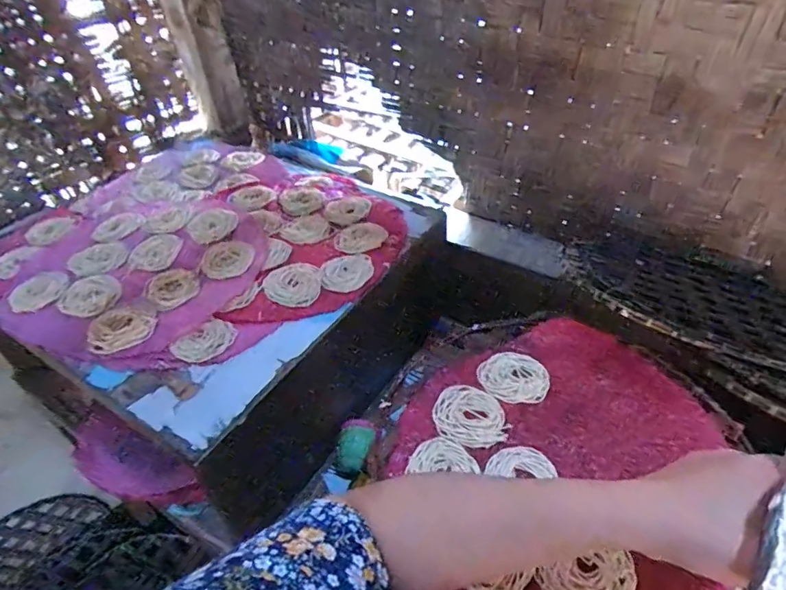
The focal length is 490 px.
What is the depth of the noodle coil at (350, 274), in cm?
69.4
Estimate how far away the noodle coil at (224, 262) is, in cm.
70.7
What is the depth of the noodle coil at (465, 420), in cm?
54.7
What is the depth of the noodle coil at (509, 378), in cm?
58.5
